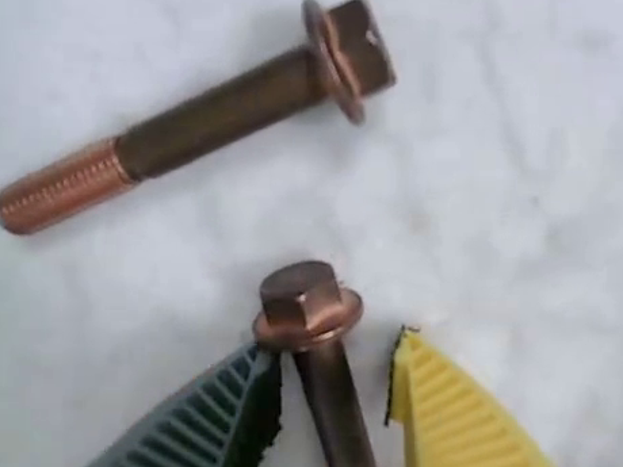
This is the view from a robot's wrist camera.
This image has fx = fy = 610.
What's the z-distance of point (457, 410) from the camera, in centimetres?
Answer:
It's 9.8 cm away.
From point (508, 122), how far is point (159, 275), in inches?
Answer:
It's about 2.7 in.
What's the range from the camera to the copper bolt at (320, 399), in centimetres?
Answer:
10.9 cm, roughly.
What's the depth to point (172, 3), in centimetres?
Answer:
About 10.3 cm.
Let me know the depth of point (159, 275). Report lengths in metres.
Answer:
The camera is 0.117 m from point (159, 275).
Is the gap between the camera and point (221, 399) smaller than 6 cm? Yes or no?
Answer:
no
